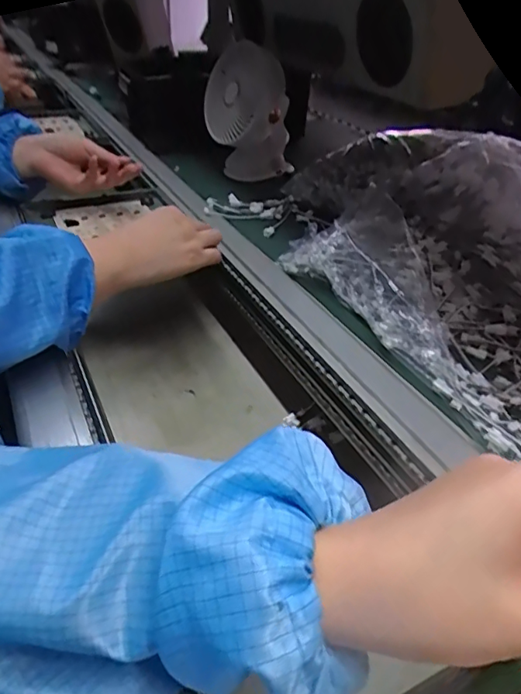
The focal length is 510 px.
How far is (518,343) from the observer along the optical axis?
487 millimetres

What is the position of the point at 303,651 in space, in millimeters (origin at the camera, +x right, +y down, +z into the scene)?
(14, 101, 169)

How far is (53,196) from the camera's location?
0.772m

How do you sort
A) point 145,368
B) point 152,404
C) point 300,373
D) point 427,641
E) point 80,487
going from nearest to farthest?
point 427,641 → point 80,487 → point 300,373 → point 152,404 → point 145,368

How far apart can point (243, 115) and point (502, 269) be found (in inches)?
18.63

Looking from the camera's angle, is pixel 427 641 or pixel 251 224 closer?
pixel 427 641

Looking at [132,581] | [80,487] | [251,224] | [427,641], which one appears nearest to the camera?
[427,641]

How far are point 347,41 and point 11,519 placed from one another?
0.767 metres

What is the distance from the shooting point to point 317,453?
0.787 feet

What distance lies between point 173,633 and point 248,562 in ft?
0.139

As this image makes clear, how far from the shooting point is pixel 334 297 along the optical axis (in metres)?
0.560

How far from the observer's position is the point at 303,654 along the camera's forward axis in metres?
0.170

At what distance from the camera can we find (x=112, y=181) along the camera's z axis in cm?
70.9

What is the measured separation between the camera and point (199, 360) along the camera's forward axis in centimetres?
65.0

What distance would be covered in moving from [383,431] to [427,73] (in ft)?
1.648

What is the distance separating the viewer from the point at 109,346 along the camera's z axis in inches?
25.97

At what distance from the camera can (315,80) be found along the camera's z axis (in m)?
0.999

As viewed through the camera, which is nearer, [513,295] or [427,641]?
[427,641]

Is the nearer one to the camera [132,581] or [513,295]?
[132,581]

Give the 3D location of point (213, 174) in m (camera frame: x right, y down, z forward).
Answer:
(-0.082, -0.301, 0.895)

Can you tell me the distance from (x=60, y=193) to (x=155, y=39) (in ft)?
2.129

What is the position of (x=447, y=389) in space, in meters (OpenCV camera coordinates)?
(0.159, 0.037, 0.436)

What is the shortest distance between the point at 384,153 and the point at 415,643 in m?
0.641
